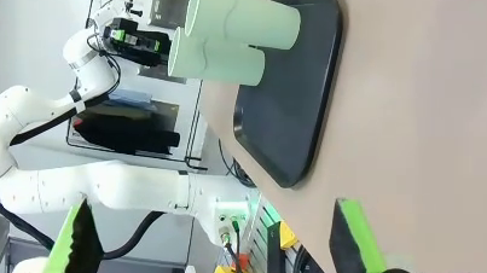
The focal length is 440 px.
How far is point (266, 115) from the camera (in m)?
0.698
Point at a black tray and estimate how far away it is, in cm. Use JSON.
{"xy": [279, 114], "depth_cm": 64.0}
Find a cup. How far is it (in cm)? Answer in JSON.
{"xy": [222, 12], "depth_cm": 59.6}
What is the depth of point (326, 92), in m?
0.514
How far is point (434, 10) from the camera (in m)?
0.348
